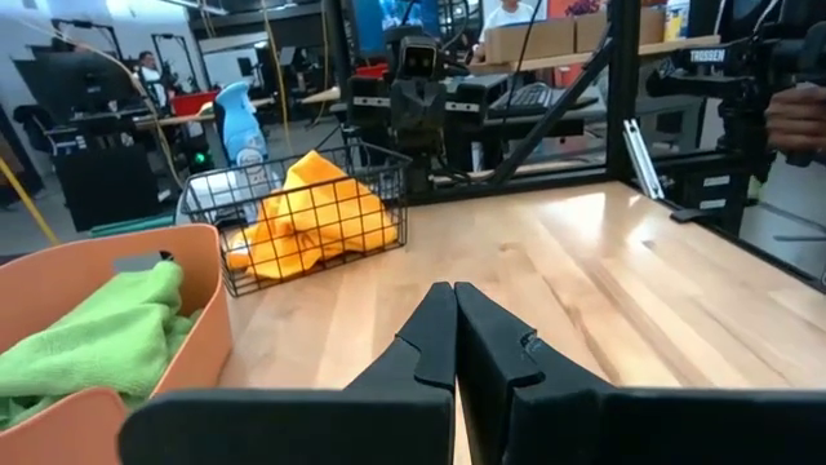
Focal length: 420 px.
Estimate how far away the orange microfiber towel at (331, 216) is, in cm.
56.4
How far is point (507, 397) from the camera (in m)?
0.061
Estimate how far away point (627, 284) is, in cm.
44.3
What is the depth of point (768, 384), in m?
0.301
